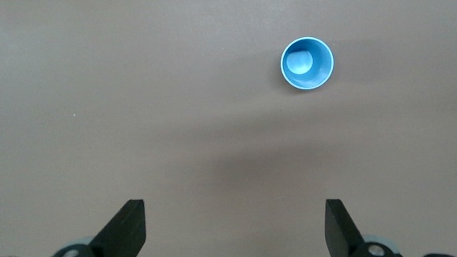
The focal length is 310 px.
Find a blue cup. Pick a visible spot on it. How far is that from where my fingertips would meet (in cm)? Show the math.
Where the fingertips would meet: pixel (236, 206), depth ≈ 16.4 cm
Blue cup: pixel (306, 58), depth ≈ 56.7 cm
Forward = object depth - fingertip depth = 56.7 - 16.4 = 40.3 cm
Right of the fingertips ≈ 10.4 cm
Down from the fingertips ≈ -12.0 cm
Distance = sqrt(forward^2 + right^2 + down^2) = sqrt(40.3^2 + 10.4^2 + (-12.0)^2) = 43.3 cm
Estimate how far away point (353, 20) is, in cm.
55.7
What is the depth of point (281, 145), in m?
0.591
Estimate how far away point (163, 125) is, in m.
0.591
